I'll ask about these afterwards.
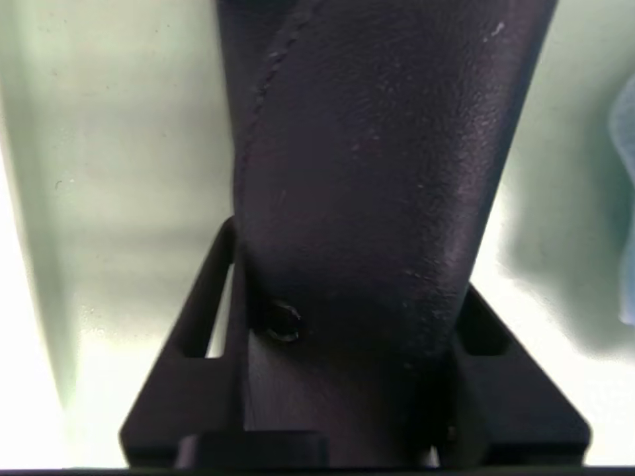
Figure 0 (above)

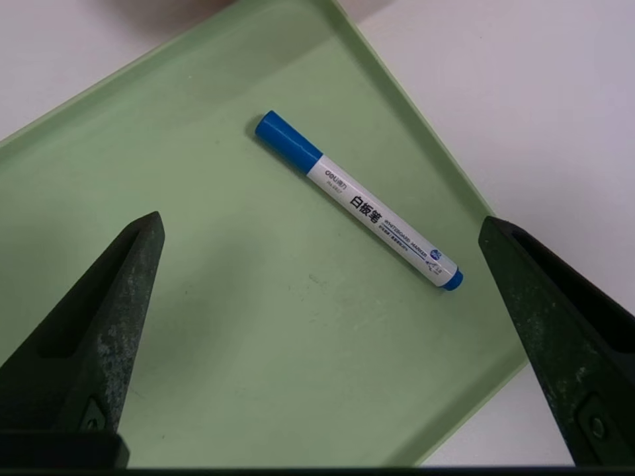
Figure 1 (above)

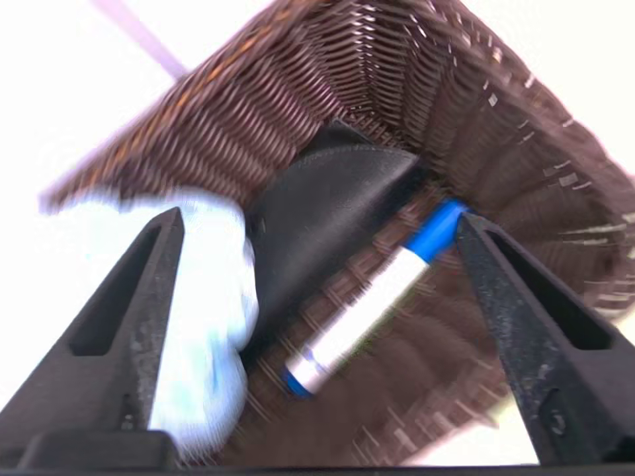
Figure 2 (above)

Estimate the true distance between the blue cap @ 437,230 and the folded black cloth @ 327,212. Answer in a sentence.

The distance from the blue cap @ 437,230 to the folded black cloth @ 327,212 is 0.070 m.

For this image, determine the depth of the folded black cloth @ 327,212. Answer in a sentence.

From the lens, the folded black cloth @ 327,212 is about 0.250 m away.

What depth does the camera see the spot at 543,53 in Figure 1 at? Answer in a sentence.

The scene depth at the spot at 543,53 in Figure 1 is 0.297 m.

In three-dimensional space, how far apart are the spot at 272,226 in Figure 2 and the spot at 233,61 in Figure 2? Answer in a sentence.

The vector from the spot at 272,226 in Figure 2 to the spot at 233,61 in Figure 2 has a length of 0.093 m.

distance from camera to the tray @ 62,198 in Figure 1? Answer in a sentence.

The tray @ 62,198 in Figure 1 appears at a camera distance of 0.220 m.

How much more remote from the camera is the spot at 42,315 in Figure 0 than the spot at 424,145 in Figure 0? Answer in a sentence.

Along the optical axis, the spot at 42,315 in Figure 0 is offset behind the spot at 424,145 in Figure 0 by 0.058 m.

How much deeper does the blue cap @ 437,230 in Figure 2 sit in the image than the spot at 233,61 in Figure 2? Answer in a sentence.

Behind the spot at 233,61 in Figure 2, at a greater camera distance, sits the blue cap @ 437,230 in Figure 2, by 0.063 m.

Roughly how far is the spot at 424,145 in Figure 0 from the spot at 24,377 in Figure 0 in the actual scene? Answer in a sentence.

The distance separating the spot at 424,145 in Figure 0 and the spot at 24,377 in Figure 0 is roughly 0.155 m.

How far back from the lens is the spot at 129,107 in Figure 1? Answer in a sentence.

The z-distance from the camera to the spot at 129,107 in Figure 1 is 0.232 m.

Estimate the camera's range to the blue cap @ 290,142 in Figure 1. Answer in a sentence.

The depth of the blue cap @ 290,142 in Figure 1 is 0.235 m.

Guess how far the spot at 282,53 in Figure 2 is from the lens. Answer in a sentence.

Looking through the camera, the spot at 282,53 in Figure 2 is about 0.220 m away.

